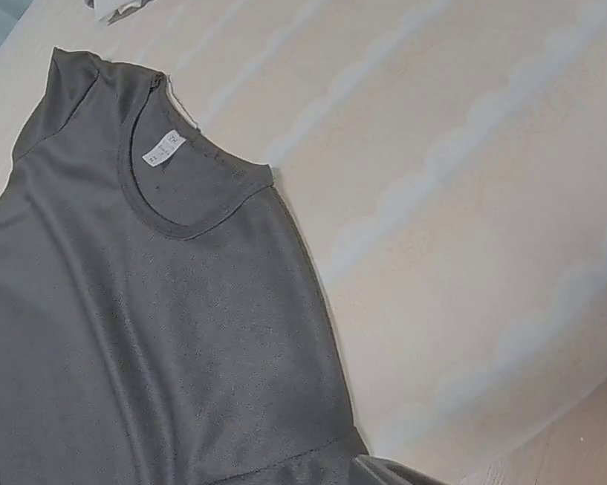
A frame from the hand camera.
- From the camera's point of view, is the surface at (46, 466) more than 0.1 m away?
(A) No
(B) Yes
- (B)
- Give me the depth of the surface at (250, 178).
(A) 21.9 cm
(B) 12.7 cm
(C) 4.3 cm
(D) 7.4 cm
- (A)
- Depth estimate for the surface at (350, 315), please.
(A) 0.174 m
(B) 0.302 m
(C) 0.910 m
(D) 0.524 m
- (A)
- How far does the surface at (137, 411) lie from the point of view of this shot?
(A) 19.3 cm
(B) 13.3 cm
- (A)
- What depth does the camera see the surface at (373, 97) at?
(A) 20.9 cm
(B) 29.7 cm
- (A)
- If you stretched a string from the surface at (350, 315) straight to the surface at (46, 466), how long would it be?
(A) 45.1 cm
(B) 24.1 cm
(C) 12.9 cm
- (B)
